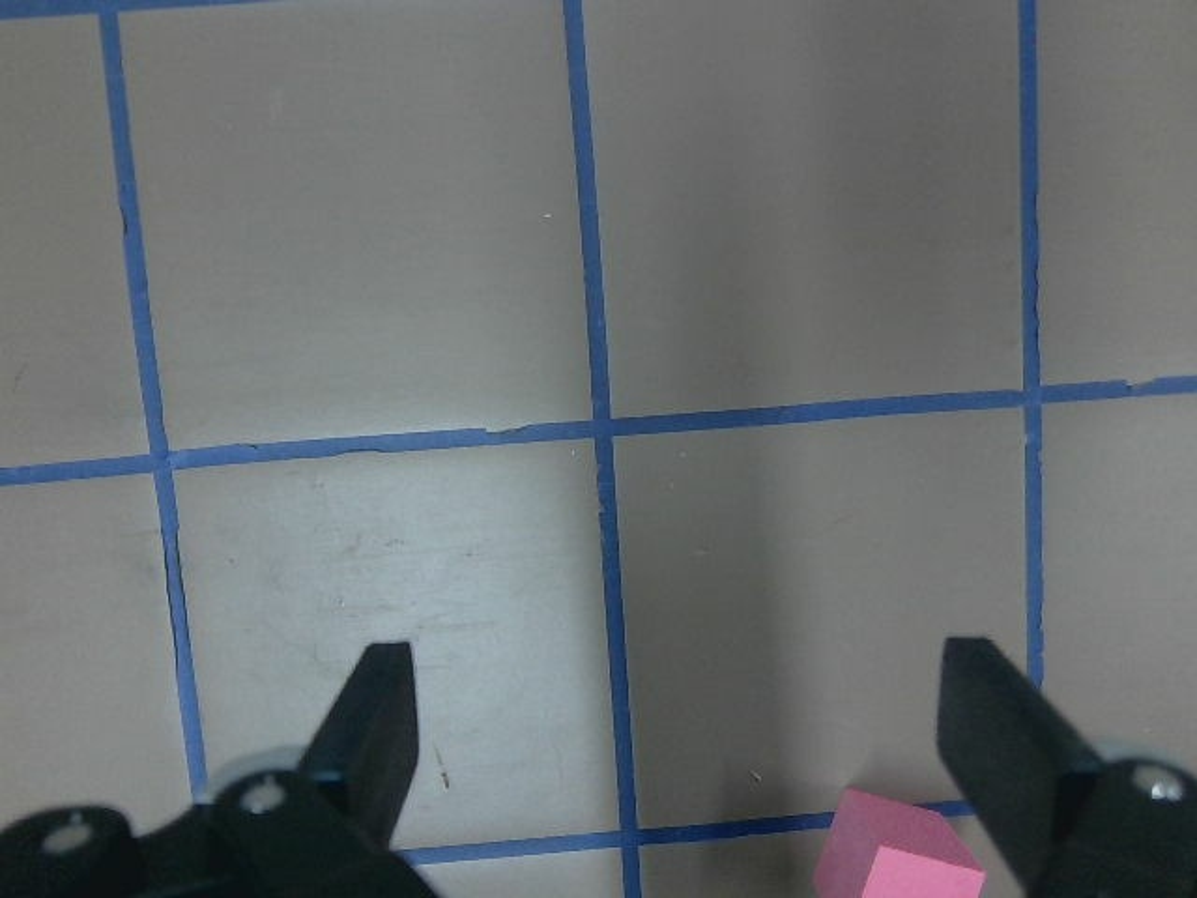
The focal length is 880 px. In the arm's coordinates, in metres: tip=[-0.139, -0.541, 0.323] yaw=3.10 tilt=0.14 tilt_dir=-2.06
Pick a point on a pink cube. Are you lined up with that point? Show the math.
Pink cube: pixel (891, 850)
Spot straight below the gripper: (615, 468)
Offset right in the picture: about 0.135 m
Offset up in the picture: about -0.192 m
Picture right, in the arm's axes = (cos(yaw), sin(yaw)) = (cos(3.10), sin(3.10)) = (-0.999, 0.042)
Picture up, in the arm's axes = (-sin(yaw), cos(yaw)) = (-0.042, -0.999)
Move = offset right * picture right + offset up * picture up = 0.135 * (-0.999, 0.042) + (-0.192) * (-0.042, -0.999) = (-0.127, 0.197) m
Goal = tip + move = (-0.139, -0.541) + (-0.127, 0.197) = (-0.266, -0.344) m
Distance to move = sqrt((-0.127)^2 + 0.197^2) = 0.234 m
Lined up (within 0.02 m)? 0.234 >= 0.02, so no
